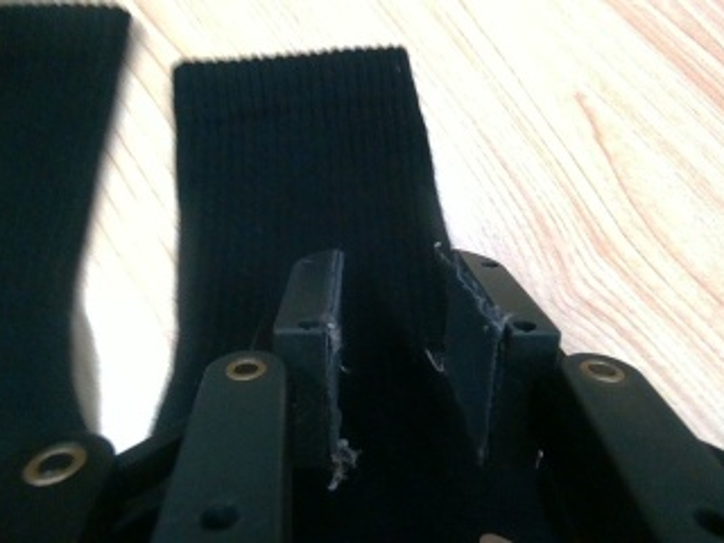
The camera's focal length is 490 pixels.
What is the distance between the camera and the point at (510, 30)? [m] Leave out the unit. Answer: 0.168
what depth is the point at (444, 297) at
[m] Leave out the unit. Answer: 0.118
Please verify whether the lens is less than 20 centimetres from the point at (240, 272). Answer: yes
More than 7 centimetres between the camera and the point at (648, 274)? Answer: yes
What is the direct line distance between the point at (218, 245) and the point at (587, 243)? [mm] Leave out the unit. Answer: 104
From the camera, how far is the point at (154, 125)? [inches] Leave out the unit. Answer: 5.5
